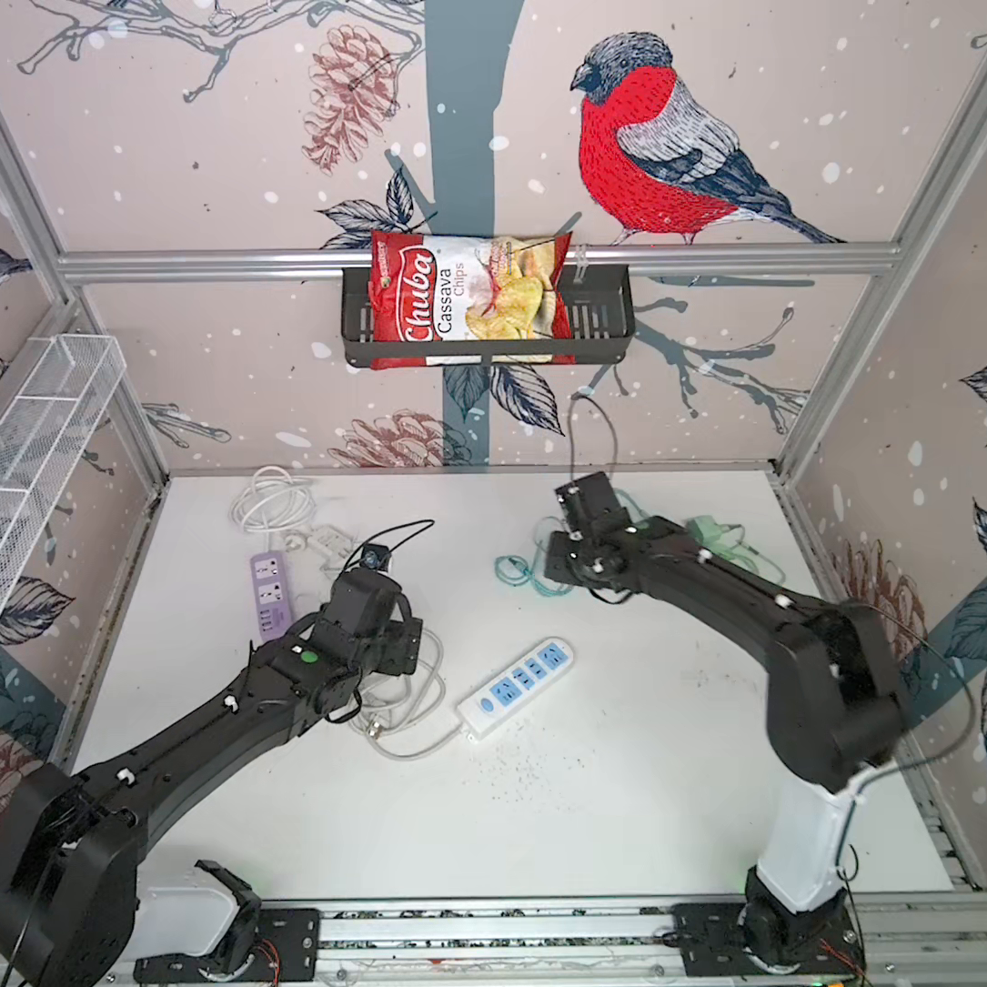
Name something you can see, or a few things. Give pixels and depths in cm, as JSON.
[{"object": "red cassava chips bag", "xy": [423, 286], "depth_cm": 90.9}, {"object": "white coiled charger cable", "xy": [284, 502], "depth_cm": 119.5}]
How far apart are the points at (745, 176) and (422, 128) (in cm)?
44.5
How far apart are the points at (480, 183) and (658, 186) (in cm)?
24.6
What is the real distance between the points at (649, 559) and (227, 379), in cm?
79.1
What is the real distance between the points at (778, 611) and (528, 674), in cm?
44.8
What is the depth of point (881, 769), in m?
0.54
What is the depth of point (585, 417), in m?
1.22
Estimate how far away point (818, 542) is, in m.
1.19
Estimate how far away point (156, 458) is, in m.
1.25
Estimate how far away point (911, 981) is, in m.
0.72
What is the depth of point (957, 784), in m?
0.88
